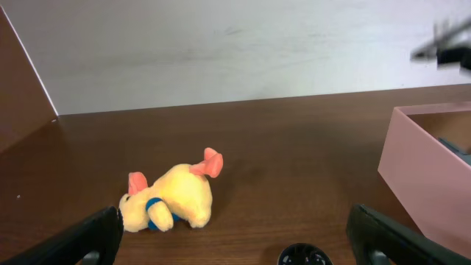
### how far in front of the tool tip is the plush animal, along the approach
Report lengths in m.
0.149m.

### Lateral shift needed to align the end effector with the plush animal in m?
Left by 0.069m.

